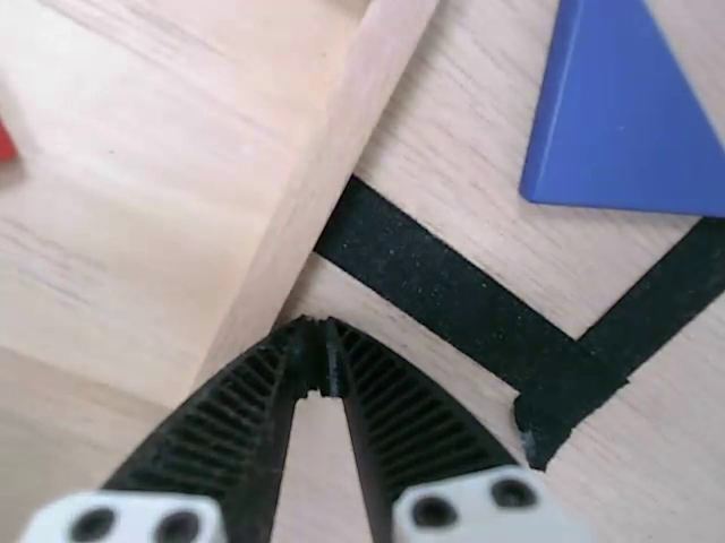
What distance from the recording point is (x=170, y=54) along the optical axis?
0.10 m

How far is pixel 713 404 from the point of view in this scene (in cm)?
13.3

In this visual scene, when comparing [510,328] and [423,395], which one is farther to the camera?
[510,328]

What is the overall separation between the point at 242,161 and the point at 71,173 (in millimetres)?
35

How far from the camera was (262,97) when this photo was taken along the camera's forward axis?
0.10m

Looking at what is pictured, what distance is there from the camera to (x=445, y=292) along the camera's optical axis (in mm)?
118

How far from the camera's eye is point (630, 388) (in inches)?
5.13

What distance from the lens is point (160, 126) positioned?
0.335ft

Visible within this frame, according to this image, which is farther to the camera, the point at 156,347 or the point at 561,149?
the point at 156,347

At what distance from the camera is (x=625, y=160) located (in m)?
0.10

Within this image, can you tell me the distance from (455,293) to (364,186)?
0.03 meters

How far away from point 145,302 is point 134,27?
57mm

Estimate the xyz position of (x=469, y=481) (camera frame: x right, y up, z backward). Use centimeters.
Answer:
(1.7, -3.3, -7.8)

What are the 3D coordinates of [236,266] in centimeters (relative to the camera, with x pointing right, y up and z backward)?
(-2.7, 0.0, -11.4)

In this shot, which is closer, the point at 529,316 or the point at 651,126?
the point at 651,126

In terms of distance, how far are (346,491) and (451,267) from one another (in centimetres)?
7.1

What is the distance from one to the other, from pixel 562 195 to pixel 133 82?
0.09 metres

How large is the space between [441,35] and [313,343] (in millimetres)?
68

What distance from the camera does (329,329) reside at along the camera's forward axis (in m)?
0.11

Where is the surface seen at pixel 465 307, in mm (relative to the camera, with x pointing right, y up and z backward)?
(25, -10, -120)

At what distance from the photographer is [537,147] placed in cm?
10.1
